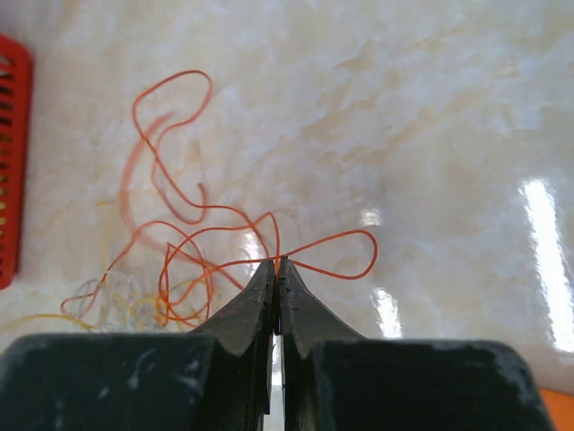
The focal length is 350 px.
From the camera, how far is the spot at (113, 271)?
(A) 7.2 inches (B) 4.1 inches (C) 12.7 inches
(C) 12.7 inches
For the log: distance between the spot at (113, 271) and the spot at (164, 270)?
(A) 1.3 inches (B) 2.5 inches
(B) 2.5 inches
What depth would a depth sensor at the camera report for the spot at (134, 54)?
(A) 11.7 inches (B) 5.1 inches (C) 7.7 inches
(A) 11.7 inches
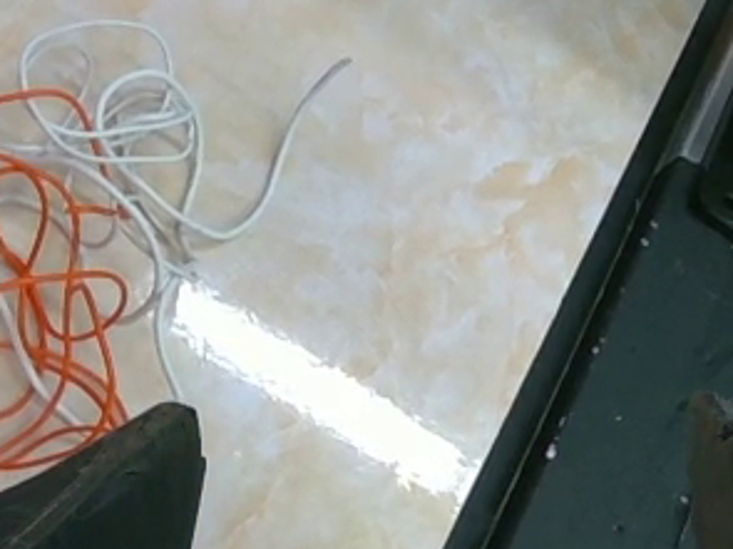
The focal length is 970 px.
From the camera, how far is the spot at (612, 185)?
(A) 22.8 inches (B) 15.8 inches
(B) 15.8 inches
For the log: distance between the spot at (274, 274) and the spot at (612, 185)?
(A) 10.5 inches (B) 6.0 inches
(B) 6.0 inches
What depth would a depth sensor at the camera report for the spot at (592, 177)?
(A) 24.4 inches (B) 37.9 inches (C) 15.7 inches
(C) 15.7 inches
